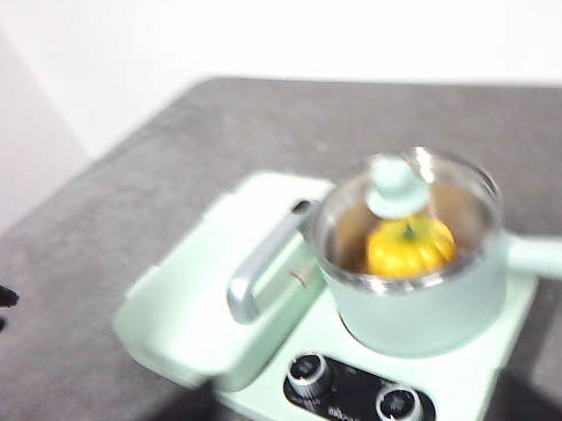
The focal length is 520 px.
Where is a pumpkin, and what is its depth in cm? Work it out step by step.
Pixel: (411, 246)
Edges: (367, 253), (454, 239)
Size in the image = √((454 − 367)² + (253 − 239)²) = 88 px
Actual size ≈ 7.9 cm
Depth = focal length × actual size ÷ size in the image = 520 × 7.9 ÷ 88 = 46.7 cm
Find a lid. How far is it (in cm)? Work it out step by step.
Pixel: (438, 194)
Edges: (310, 238), (499, 201)
Size in the image = √((499 − 310)² + (238 − 201)²) = 193 px
Actual size ≈ 15.5 cm
Depth = focal length × actual size ÷ size in the image = 520 × 15.5 ÷ 193 = 41.8 cm
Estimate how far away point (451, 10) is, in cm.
79.8
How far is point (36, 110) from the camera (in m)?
1.559
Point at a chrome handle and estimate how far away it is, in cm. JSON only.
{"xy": [241, 298], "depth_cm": 44.4}
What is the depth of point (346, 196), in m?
0.461
